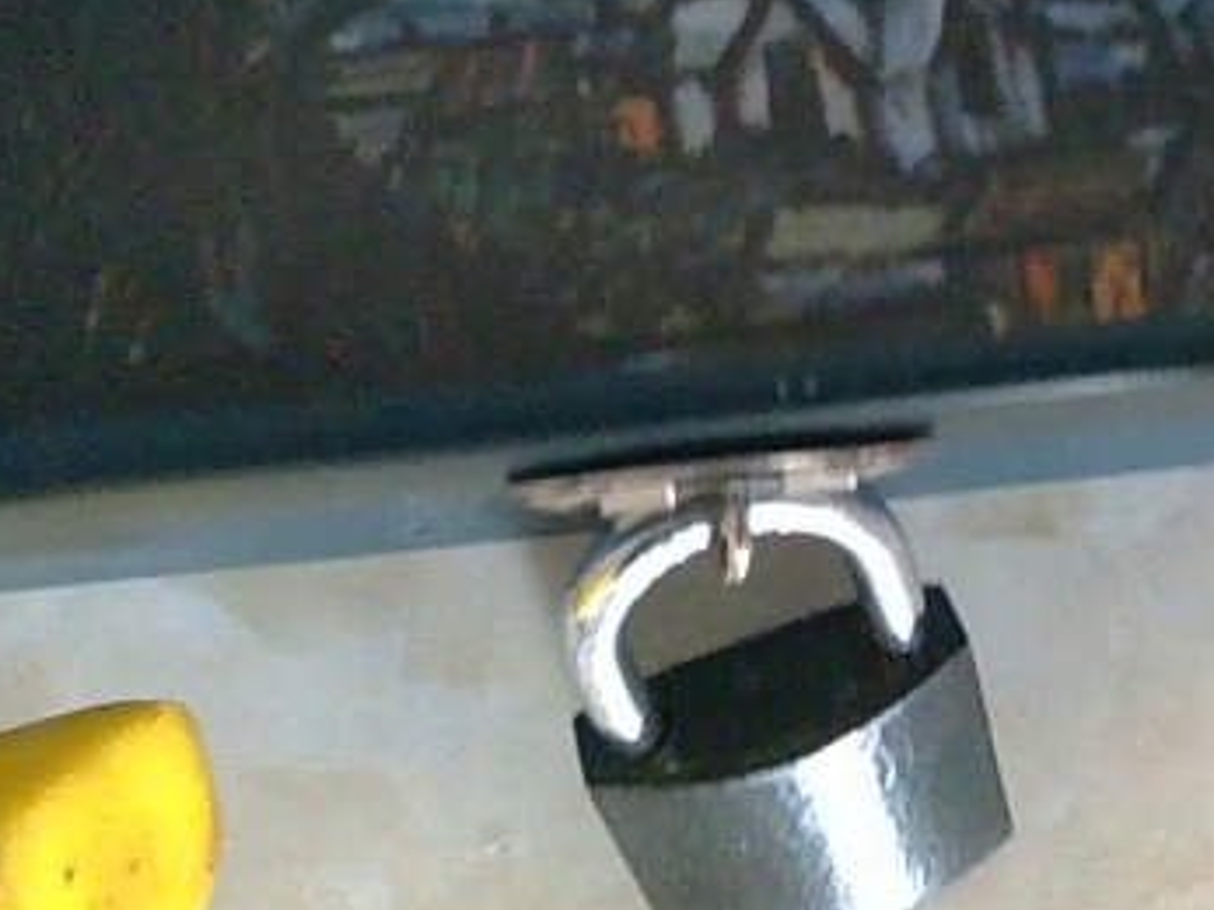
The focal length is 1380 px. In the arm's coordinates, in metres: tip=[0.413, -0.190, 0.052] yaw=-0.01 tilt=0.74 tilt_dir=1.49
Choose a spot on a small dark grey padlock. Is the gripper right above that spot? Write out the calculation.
Small dark grey padlock: at (795, 785)
Going straight down, the gripper lands at: (809, 774)
Gap right in the picture ~ -0.001 m
Gap up in the picture ~ -0.001 m
Picture right, in the arm's axes = (cos(yaw), sin(yaw)) = (cos(-0.01), sin(-0.01)) = (1.000, -0.010)
Picture up, in the arm's axes = (-sin(yaw), cos(yaw)) = (0.010, 1.000)
Move = gap right * picture right + gap up * picture up = -0.001 * (1.000, -0.010) + (-0.001) * (0.010, 1.000) = (-0.001, -0.001) m
New position = tip + move = (0.413, -0.190) + (-0.001, -0.001) = (0.412, -0.191) m
Length of the move = sqrt((-0.001)**2 + (-0.001)**2) = 0.001 m
Lined up (within 0.02 m)? 0.001 < 0.02, so yes
